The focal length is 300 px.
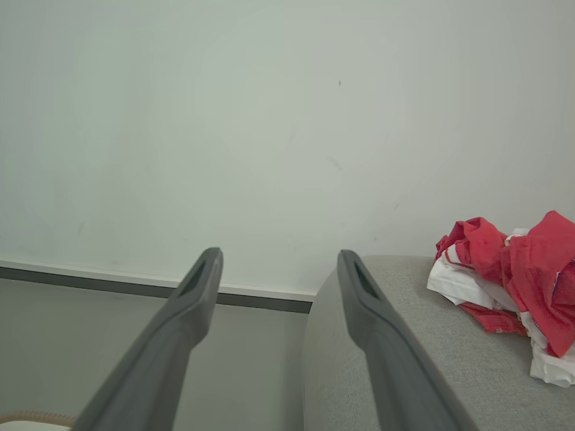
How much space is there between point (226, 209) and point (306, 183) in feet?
0.639

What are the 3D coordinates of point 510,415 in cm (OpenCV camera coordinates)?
(17.3, 15.6, 22.0)

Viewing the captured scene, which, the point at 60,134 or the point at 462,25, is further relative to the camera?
the point at 60,134

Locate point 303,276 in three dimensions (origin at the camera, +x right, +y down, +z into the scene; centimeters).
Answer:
(4.0, 15.7, 74.2)

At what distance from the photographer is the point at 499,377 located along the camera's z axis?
0.821ft

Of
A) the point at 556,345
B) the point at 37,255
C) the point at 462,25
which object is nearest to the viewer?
the point at 556,345

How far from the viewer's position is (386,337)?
0.071 metres

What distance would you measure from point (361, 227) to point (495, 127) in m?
0.337

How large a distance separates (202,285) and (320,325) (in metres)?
0.369

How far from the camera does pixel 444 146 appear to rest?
0.606 m

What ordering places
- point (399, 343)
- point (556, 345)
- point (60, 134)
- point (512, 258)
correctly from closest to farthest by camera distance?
point (399, 343), point (556, 345), point (512, 258), point (60, 134)

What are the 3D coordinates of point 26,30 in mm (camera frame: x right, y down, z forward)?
(-510, -361, 529)

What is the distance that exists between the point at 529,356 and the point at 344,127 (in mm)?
465

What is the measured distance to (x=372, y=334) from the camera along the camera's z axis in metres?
0.075

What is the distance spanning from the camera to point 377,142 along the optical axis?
60.4 cm

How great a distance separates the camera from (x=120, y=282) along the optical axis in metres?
0.753

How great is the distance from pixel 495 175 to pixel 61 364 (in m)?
0.989

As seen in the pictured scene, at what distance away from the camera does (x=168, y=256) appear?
0.727m

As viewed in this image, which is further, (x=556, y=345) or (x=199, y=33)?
(x=199, y=33)

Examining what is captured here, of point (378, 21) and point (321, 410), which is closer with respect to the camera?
point (321, 410)

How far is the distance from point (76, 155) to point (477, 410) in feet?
2.609

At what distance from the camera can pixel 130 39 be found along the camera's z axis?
0.535 m

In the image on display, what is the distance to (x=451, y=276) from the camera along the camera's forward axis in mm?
326
